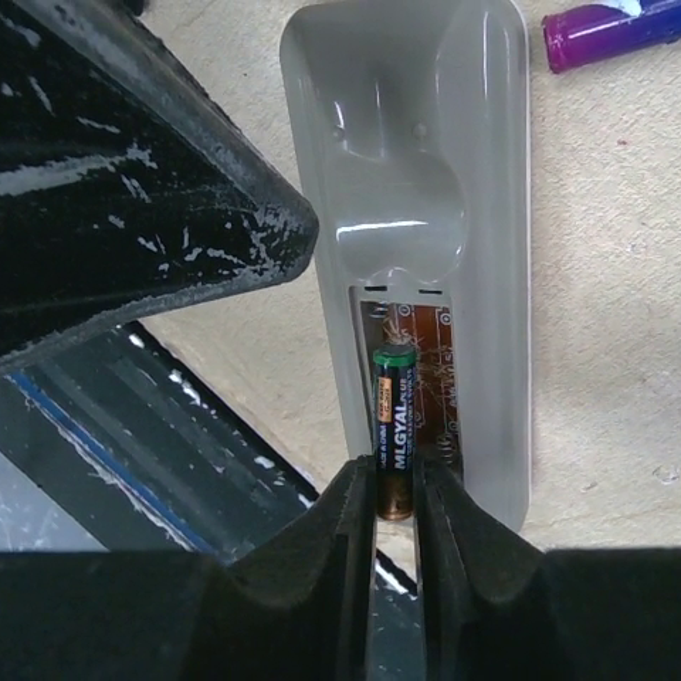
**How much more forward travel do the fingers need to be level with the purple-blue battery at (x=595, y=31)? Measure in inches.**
1.3

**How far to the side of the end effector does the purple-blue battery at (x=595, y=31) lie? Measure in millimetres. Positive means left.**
-36

